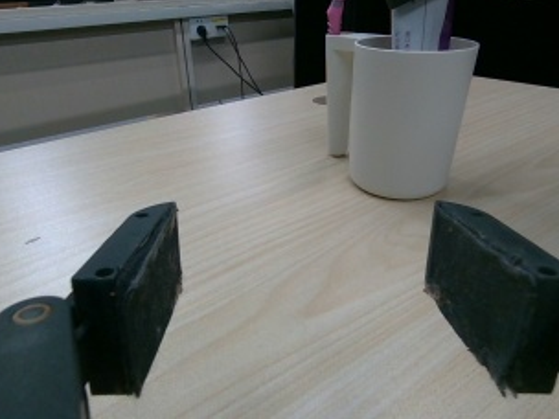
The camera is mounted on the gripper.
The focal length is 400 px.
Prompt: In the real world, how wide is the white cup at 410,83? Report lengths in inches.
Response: ~2.7 inches.

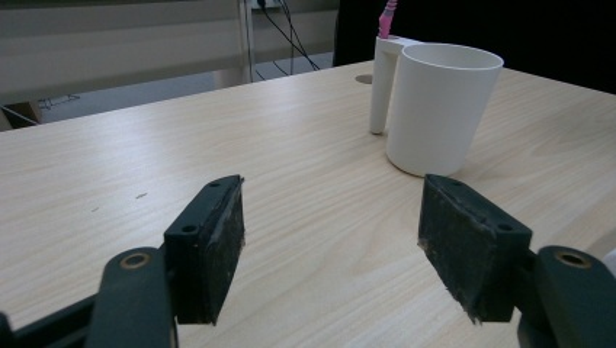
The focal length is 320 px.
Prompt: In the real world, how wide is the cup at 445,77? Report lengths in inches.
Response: ~2.9 inches.

